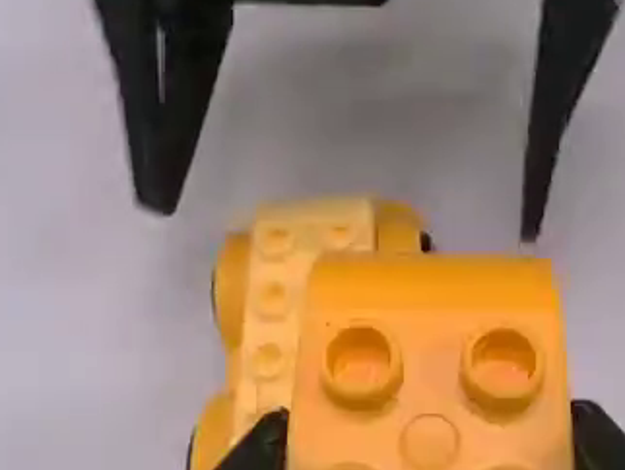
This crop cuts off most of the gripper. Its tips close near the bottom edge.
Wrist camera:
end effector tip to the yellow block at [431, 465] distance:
10 mm
